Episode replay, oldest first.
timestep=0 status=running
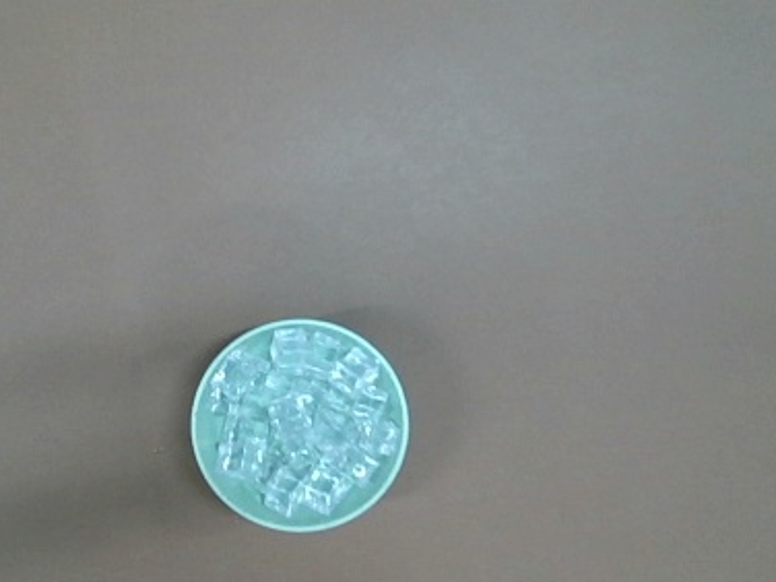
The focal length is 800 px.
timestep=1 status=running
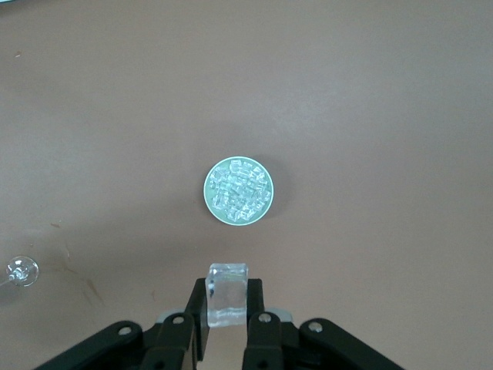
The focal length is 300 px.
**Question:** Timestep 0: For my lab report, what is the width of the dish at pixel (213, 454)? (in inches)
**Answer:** approx. 5.4 inches

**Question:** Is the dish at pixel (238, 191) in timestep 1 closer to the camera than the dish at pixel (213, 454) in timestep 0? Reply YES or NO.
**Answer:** NO

